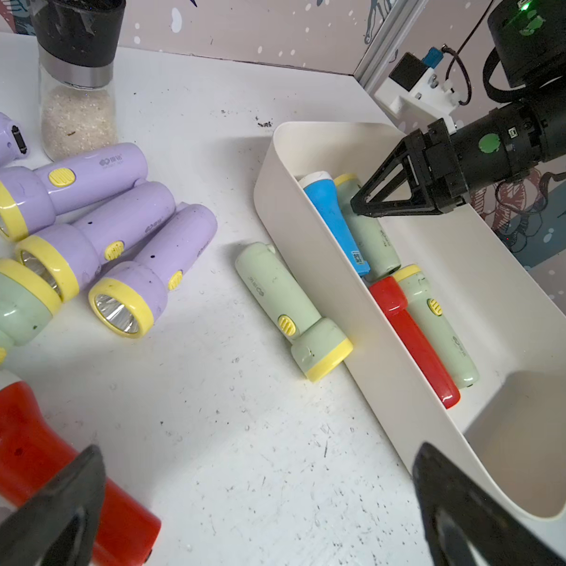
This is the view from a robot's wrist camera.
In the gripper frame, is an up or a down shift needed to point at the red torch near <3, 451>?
Move down.
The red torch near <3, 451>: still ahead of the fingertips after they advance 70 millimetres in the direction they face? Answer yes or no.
no
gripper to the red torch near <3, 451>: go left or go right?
Left, judging by the image.
